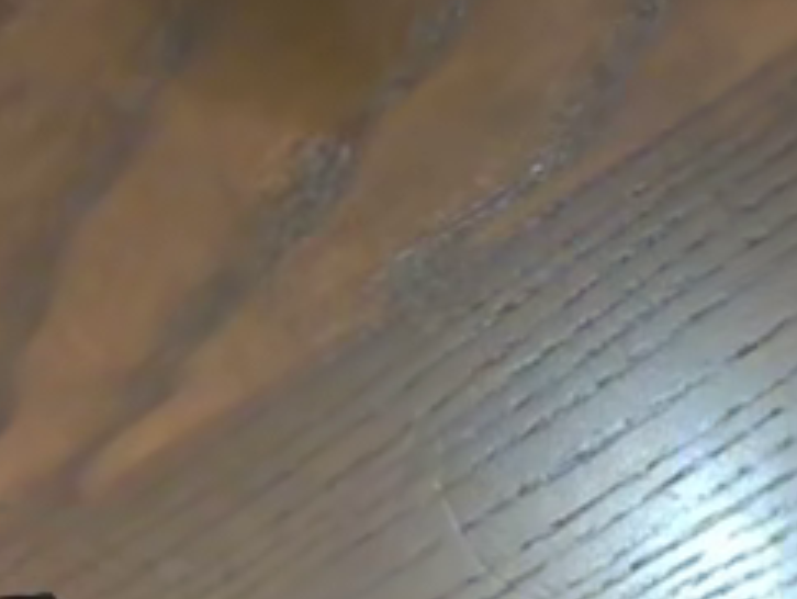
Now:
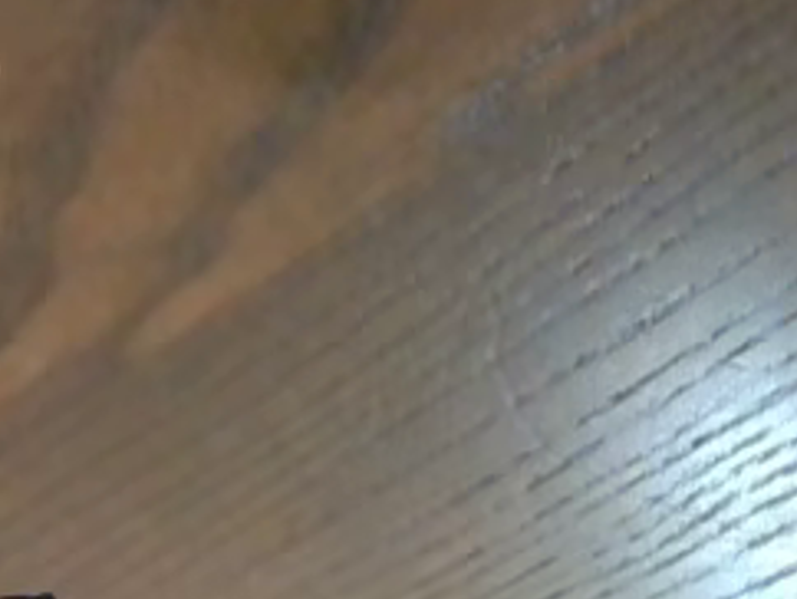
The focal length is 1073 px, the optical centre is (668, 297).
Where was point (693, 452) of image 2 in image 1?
[631, 575]
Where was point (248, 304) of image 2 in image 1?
[203, 437]
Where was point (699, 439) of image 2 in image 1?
[637, 562]
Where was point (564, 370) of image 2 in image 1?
[508, 498]
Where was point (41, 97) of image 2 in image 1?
[6, 242]
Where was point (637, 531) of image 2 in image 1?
out of view
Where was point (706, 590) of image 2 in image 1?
out of view
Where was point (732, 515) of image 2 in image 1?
out of view
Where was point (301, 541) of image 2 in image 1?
out of view
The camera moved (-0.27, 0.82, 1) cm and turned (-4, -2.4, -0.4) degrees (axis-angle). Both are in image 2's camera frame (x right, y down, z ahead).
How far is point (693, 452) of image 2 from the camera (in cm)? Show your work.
Same point in image 1: (631, 575)
Lens distortion: small
Corrected for the turn = (631, 575) rotated by (4, 2.4, 0.4) degrees = (675, 496)
Disparity in y = 496 - 452 = 44 px
Pixels from centre = 496 - 297 = 199 px
Depth = (focal length * move down - pixels from centre * move ahead) / disparity = (1073 * 0.82 - 199 * 1) / 44 = (879.86 - 199) / 44 = 680.86 / 44 = 15.5 cm
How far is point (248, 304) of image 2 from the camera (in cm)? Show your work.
Same point in image 1: (203, 437)
Lens distortion: small
Corrected for the turn = (203, 437) rotated by (4, 2.4, 0.4) degrees = (258, 357)
Disparity in y = 357 - 304 = 53 px
Pixels from centre = 357 - 297 = 60 px
Depth = (focal length * move down - pixels from centre * move ahead) / disparity = (1073 * 0.82 - 60 * 1) / 53 = (879.86 - 60) / 53 = 819.86 / 53 = 15.5 cm
